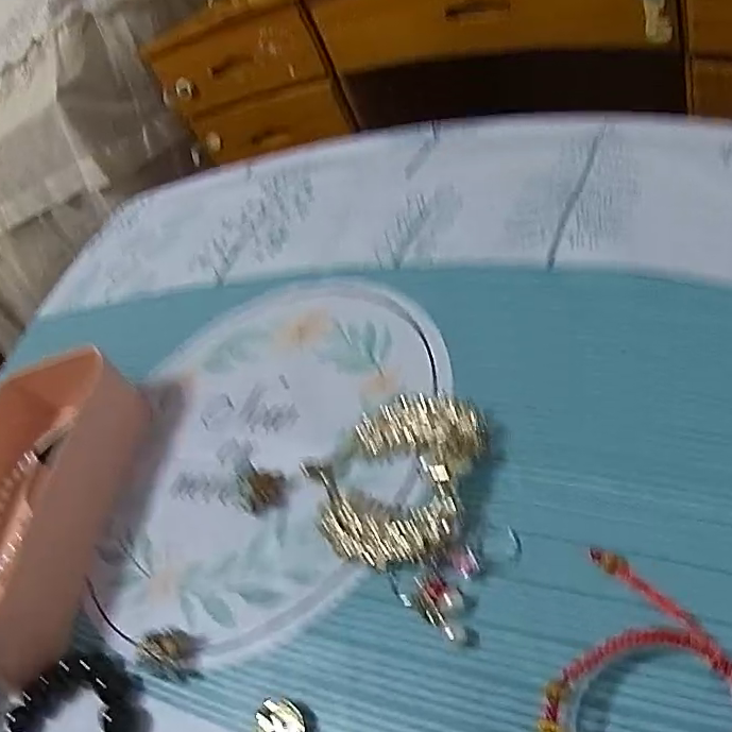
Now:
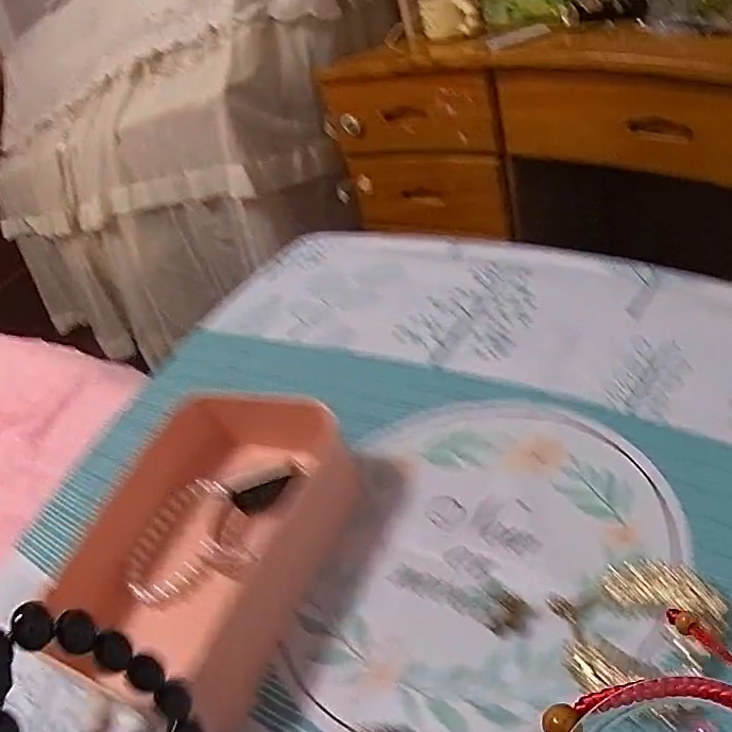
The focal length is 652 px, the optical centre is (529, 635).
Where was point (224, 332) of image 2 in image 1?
[53, 312]
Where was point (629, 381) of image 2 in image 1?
[399, 235]
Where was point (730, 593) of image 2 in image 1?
[494, 409]
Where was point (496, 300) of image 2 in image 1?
[279, 202]
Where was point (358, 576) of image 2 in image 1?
[146, 497]
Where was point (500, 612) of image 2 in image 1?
[250, 490]
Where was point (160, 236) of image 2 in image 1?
[38, 246]
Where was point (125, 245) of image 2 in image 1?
[8, 265]
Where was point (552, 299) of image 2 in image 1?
[332, 184]
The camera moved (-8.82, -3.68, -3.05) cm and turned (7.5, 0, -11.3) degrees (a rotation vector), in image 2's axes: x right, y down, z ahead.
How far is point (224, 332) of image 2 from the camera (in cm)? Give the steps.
Same point in image 1: (53, 312)
Lens distortion: too large to triangulate
Depth by eye ≈ 44.2 cm
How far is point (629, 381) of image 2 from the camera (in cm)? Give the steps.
Same point in image 1: (399, 235)
Lens distortion: too large to triangulate
Depth by eye ≈ 35.2 cm
